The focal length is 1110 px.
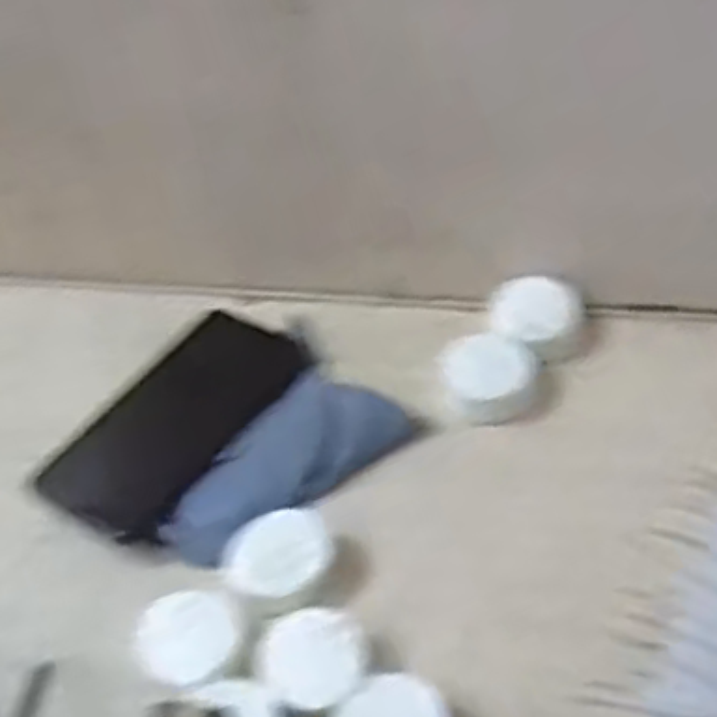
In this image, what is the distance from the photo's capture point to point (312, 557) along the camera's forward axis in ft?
1.761

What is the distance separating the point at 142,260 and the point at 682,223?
0.315m

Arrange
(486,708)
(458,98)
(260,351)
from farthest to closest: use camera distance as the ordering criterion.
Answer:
(260,351) → (458,98) → (486,708)

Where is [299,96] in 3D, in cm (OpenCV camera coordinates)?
(-3.2, -14.2, 59.8)

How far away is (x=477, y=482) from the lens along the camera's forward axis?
57.2cm

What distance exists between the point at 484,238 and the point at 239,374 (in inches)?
6.32

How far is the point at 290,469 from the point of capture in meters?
0.582

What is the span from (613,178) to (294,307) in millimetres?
203

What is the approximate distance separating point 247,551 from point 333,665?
3.08 inches

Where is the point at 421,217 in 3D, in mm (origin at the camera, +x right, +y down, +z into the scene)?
(35, -80, 625)

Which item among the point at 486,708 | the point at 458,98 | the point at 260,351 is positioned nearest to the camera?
the point at 486,708

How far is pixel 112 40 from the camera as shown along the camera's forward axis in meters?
0.585

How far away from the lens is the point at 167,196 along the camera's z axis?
645 millimetres

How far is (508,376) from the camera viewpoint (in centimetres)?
59.9

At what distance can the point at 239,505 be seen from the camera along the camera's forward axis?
578mm

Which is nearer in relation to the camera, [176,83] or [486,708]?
[486,708]

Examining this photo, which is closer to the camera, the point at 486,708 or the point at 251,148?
the point at 486,708

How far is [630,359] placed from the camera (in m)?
0.611

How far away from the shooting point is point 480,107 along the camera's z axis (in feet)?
1.906

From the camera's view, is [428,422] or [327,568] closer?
[327,568]

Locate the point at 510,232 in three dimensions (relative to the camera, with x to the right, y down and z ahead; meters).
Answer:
(0.086, -0.071, 0.624)

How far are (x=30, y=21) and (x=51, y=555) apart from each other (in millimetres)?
286

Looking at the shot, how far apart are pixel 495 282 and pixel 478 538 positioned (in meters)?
0.162
